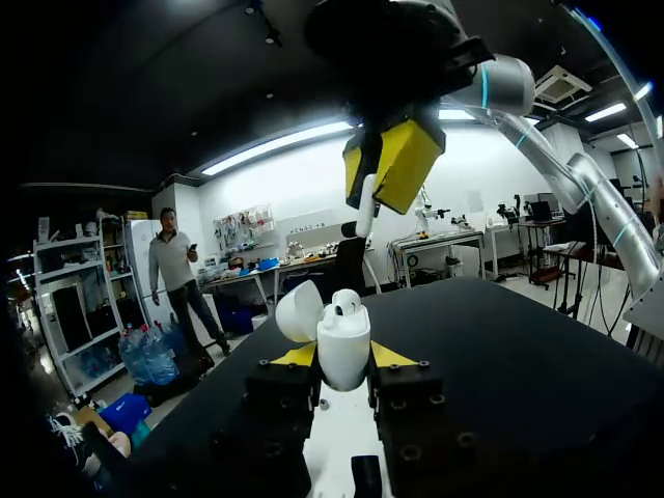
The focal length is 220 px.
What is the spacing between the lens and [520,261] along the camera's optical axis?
113.99 inches

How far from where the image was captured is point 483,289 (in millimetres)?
501

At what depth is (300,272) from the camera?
292.1cm

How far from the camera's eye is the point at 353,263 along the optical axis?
82.47 inches

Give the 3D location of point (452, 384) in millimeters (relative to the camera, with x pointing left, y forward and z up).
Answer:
(-136, 225, -158)

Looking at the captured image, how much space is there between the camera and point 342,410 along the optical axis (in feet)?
0.71

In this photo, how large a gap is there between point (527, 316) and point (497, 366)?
0.17 metres

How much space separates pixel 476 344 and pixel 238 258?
3548mm

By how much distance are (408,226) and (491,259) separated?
144.7 centimetres

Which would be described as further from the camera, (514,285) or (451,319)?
(514,285)

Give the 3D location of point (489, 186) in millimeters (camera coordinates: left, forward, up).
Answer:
(-2238, 2779, 1182)

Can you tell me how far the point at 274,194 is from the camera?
10.493 feet

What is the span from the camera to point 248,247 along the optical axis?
3248 millimetres

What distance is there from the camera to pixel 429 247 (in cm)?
215.4

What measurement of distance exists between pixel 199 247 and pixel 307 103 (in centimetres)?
294.8

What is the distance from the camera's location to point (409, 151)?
8.5 cm

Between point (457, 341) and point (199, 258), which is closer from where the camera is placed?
point (457, 341)

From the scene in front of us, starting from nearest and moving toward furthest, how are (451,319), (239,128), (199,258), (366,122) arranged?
(366,122)
(451,319)
(239,128)
(199,258)

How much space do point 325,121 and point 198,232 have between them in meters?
2.80

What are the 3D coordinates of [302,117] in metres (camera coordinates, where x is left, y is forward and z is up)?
(0.655, 2.666, 2.103)

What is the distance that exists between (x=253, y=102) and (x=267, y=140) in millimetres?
685

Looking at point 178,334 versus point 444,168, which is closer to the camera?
point 178,334

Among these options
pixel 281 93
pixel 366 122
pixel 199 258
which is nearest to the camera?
pixel 366 122
